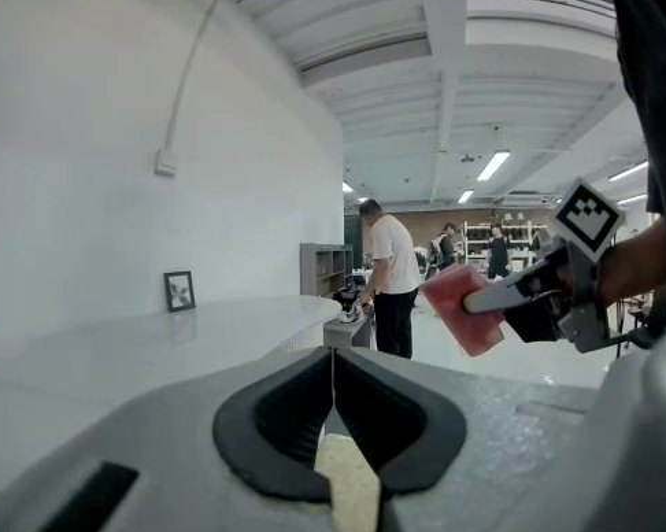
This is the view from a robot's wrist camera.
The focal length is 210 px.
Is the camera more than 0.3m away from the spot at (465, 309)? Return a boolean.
False
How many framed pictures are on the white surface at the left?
There is one framed picture.
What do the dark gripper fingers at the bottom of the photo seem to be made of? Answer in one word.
Rubber
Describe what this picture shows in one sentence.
A gripper with dark fingers is in the foreground of a bright white room, with a hand-held device holding something reddish on the right, a small framed picture on the left, and people in the background.
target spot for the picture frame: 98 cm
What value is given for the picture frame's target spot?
The value given for the picture frame's target spot is 98 cm.
